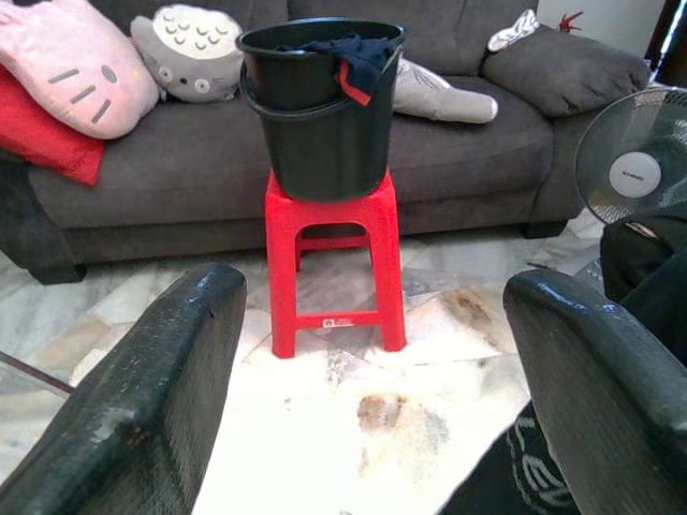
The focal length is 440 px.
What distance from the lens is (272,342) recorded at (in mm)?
1044

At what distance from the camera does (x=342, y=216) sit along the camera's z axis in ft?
2.83

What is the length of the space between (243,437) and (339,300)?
0.42 meters

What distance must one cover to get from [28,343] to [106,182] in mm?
477

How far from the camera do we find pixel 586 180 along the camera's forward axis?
107.6 centimetres

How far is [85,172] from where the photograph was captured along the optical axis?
101.9cm

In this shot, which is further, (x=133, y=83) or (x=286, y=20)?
(x=286, y=20)

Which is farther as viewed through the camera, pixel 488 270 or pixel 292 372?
pixel 488 270

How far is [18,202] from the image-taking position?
1.10 metres

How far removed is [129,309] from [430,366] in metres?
0.84

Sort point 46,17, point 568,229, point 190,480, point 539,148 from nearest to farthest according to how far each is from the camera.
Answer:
point 190,480 → point 46,17 → point 539,148 → point 568,229

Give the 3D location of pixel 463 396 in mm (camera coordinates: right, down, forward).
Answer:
(246, 302, 952)

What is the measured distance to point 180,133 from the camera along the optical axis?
1.09m

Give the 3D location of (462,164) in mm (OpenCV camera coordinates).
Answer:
(291, -243, 1132)

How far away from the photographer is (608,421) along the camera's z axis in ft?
0.21

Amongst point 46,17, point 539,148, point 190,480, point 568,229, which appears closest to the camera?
point 190,480

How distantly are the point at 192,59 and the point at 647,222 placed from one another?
112.0 cm

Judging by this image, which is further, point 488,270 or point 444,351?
point 488,270

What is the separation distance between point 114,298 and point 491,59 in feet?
4.54

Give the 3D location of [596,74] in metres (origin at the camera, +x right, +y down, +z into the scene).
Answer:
(0.620, -0.465, 1.094)

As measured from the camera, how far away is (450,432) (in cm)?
88.7

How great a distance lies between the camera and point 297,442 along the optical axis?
2.912 ft

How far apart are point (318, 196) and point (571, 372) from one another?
2.495 ft
